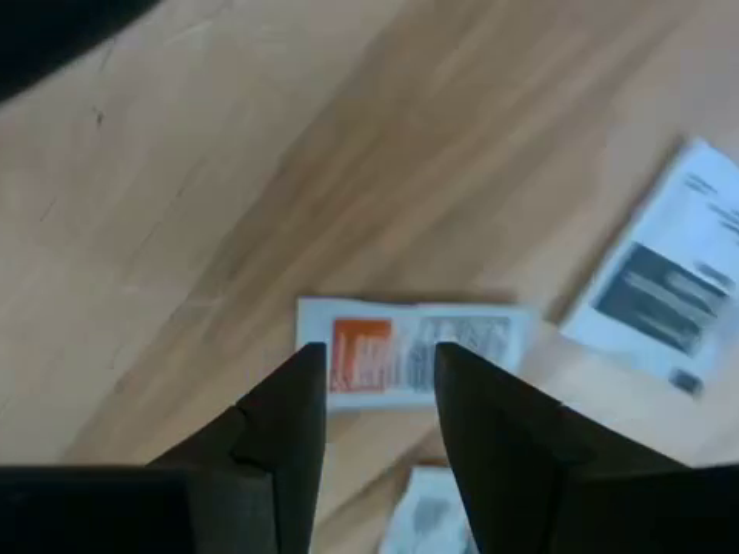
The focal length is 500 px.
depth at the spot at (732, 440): 7.4 inches.
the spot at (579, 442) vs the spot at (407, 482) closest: The spot at (579, 442).
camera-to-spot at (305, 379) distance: 3.3 inches.
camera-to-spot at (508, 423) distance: 2.8 inches.
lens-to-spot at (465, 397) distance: 3.5 inches.
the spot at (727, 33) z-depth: 5.2 inches.
